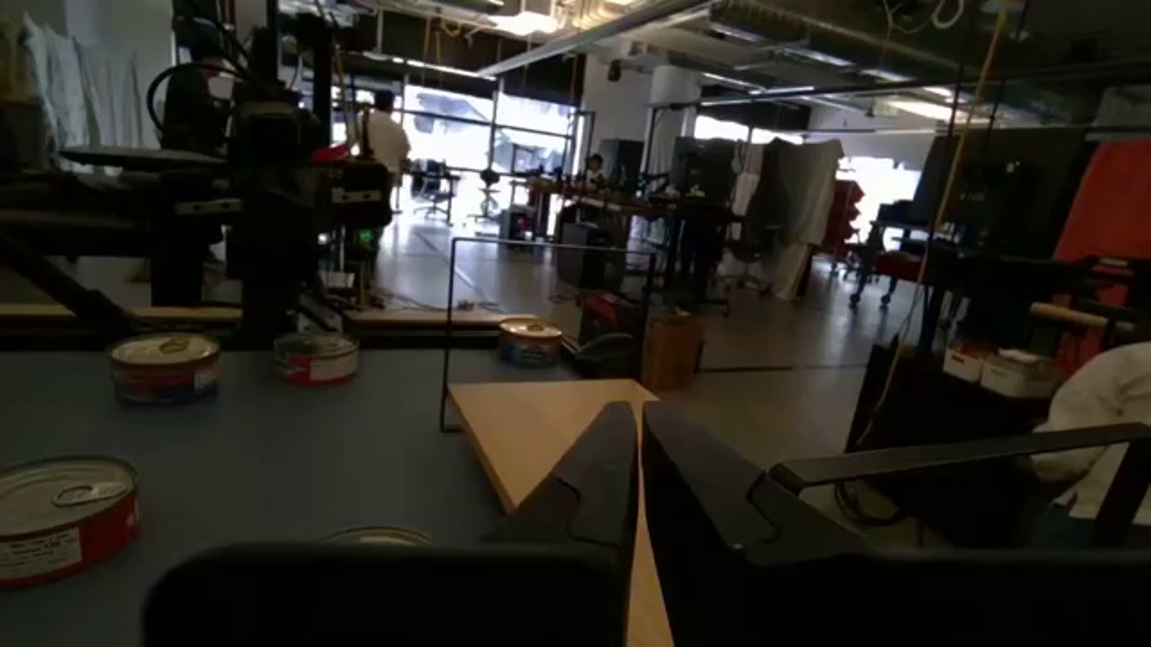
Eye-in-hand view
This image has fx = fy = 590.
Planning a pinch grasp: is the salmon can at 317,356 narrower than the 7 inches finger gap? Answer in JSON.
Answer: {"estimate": true}
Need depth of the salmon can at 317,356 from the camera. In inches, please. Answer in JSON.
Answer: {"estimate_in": 24}
